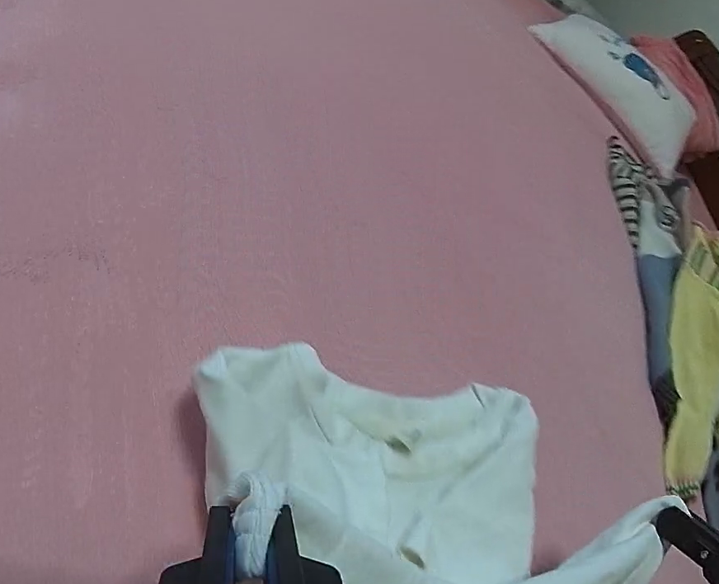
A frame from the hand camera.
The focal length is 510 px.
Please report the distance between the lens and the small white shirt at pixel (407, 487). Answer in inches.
9.9 in.
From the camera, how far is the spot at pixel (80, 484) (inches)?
6.6 in.
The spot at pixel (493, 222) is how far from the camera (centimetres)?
44.7 cm.
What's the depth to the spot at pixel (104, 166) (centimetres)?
24.0 cm.
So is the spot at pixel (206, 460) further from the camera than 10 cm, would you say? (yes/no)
Yes.
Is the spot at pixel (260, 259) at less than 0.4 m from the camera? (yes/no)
Yes.
